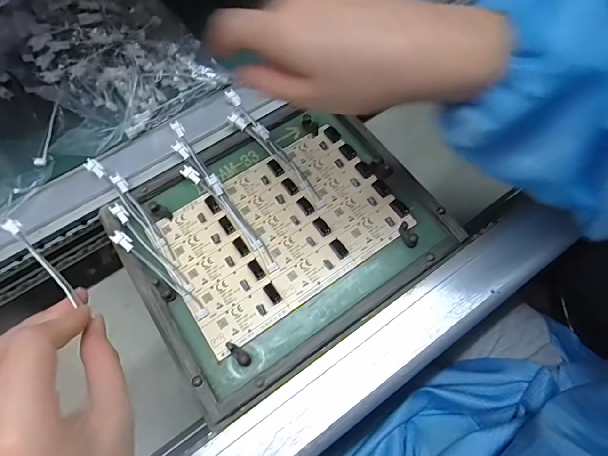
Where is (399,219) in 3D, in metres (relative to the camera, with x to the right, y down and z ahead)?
(0.081, -0.007, 0.322)

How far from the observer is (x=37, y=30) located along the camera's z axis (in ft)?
1.121

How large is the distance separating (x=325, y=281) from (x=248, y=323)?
69 millimetres

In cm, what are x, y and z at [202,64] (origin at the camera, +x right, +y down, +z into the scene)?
(-9.8, -15.7, 36.3)

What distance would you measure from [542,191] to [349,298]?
0.151 m

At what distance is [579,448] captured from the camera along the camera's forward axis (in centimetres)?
26.7

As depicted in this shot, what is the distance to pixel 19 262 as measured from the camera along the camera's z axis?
31.8cm

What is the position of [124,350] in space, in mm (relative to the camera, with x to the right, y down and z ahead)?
(-176, 121, 372)

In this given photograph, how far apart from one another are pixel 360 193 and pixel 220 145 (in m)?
0.136

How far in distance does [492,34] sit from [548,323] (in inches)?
16.54

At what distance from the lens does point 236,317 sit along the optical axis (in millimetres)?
293

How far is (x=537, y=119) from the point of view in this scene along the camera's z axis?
187 millimetres

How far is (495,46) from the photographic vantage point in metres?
0.185

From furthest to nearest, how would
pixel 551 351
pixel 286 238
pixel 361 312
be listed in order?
pixel 551 351
pixel 286 238
pixel 361 312

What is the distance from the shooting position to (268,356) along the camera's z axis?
280mm

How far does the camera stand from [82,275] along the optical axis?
41.1cm

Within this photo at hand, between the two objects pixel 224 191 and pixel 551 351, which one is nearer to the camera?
pixel 224 191

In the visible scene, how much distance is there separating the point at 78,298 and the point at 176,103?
21.0 cm

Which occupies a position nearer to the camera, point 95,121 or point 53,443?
point 53,443

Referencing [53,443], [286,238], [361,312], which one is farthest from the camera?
[286,238]

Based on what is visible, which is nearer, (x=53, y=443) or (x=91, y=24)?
(x=53, y=443)

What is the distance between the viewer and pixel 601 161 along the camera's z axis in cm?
22.9

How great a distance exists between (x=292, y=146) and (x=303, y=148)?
0.011 m
